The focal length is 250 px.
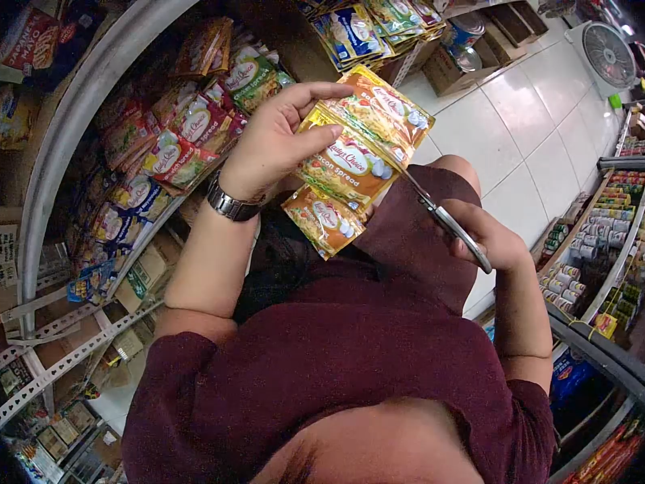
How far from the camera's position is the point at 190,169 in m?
0.38

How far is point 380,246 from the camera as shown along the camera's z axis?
0.37 meters

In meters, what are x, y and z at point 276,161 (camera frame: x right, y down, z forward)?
(-0.038, -0.066, 0.192)

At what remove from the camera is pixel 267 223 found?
1.372ft

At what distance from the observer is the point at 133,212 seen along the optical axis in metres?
0.39

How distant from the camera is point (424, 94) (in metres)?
0.79

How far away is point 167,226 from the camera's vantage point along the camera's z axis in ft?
1.78

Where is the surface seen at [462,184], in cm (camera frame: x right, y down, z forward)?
(25.8, -10.6, 39.4)

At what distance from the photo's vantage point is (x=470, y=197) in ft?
1.29

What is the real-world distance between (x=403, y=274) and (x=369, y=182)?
0.16 metres

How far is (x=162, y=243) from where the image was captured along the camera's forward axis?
55.4 centimetres

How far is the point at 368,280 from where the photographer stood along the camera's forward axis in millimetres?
344

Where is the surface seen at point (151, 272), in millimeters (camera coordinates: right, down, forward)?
(-469, 86, 558)
